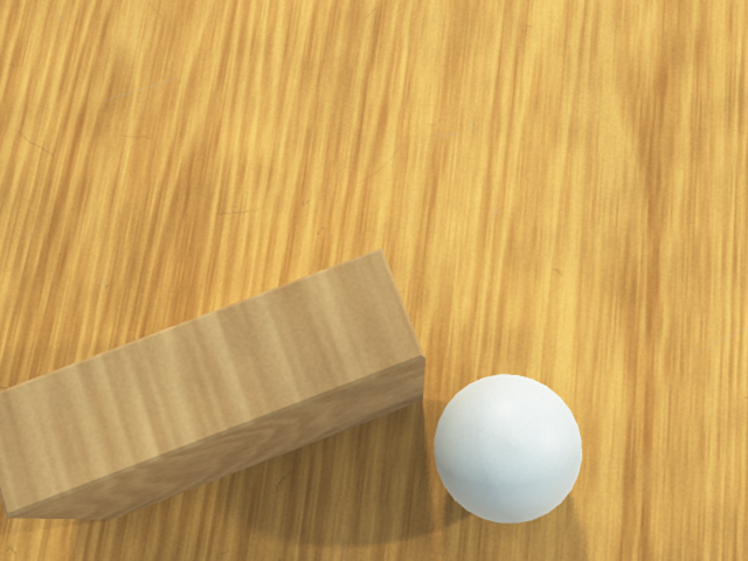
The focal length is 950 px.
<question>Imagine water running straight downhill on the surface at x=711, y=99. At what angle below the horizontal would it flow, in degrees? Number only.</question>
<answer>0</answer>
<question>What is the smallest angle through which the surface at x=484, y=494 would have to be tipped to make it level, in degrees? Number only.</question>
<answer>49</answer>
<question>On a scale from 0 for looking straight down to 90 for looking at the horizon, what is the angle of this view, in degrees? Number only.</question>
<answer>15</answer>
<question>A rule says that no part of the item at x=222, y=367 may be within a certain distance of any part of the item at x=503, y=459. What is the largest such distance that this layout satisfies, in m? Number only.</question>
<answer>0.008</answer>
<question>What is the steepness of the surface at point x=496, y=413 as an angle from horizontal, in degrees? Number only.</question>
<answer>25</answer>
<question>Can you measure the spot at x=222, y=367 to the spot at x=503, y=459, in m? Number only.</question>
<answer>0.076</answer>
